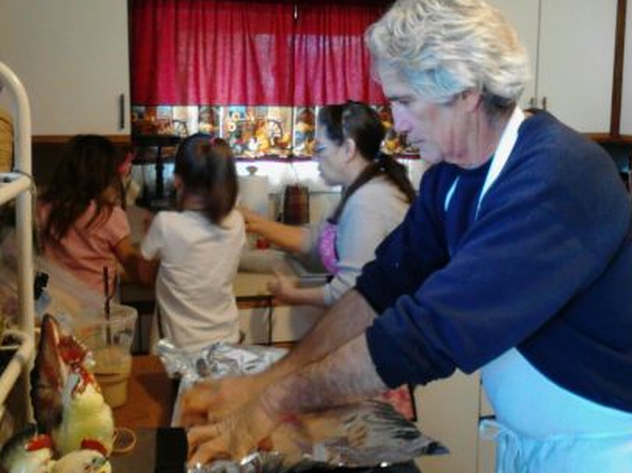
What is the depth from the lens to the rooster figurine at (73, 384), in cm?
90.1
